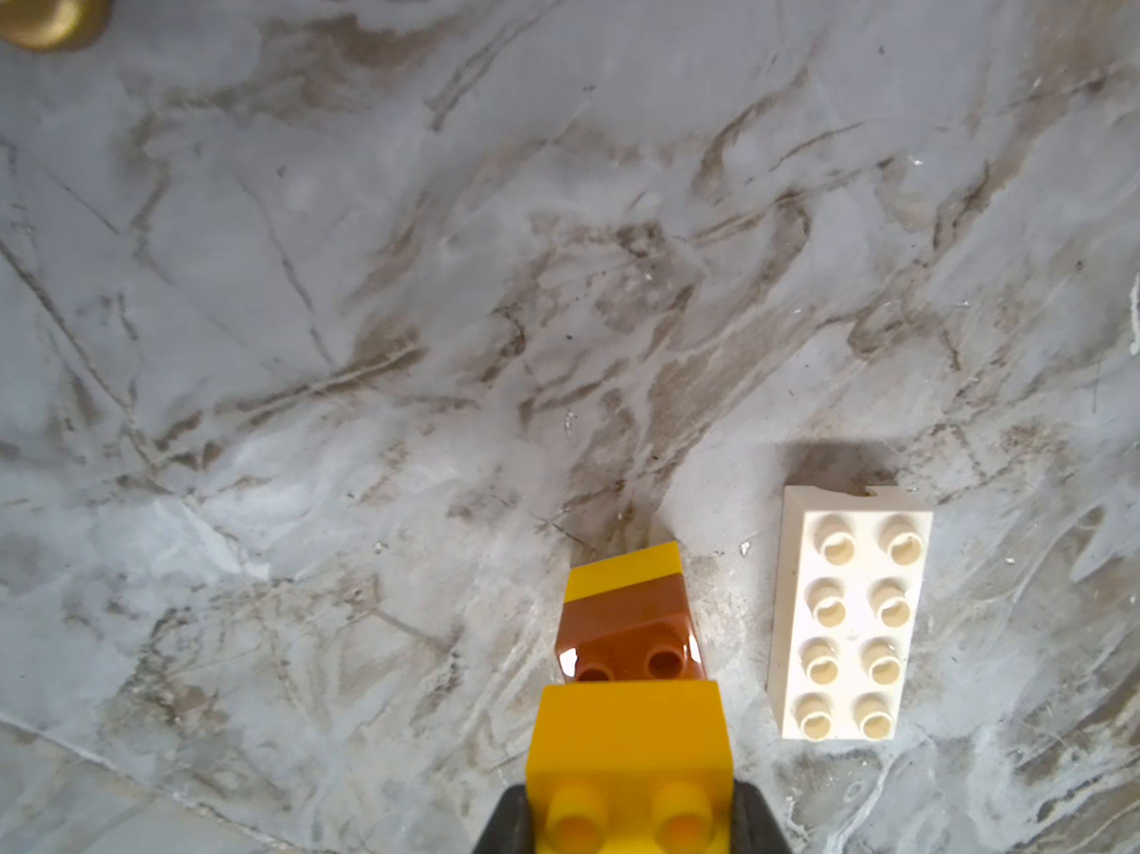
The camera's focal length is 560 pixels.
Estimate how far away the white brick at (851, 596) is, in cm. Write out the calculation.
Actual span ≈ 6.6 cm
Edges: (841, 740), (858, 497)
Span in the image = sqrt((858 - 841)^2 + (740 - 497)^2) = 244 px
Depth = focal length * actual span / span in the image = 560 * 6.6 / 244 = 15.1 cm
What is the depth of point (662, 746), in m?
0.088
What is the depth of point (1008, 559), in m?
0.161
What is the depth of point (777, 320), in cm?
14.2
